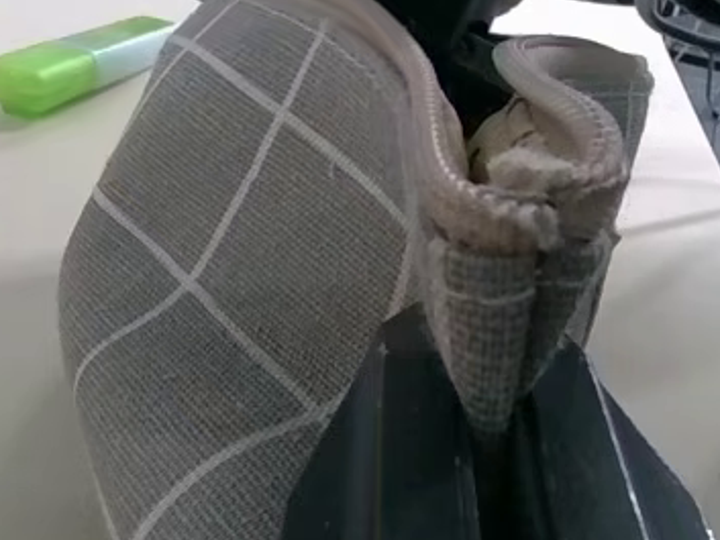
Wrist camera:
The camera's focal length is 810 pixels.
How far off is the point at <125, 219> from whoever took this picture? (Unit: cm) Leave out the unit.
14.1
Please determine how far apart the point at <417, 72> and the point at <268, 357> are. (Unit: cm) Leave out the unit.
4.4
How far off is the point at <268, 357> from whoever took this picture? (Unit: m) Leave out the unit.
0.112
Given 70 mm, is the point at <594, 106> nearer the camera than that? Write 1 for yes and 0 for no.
0
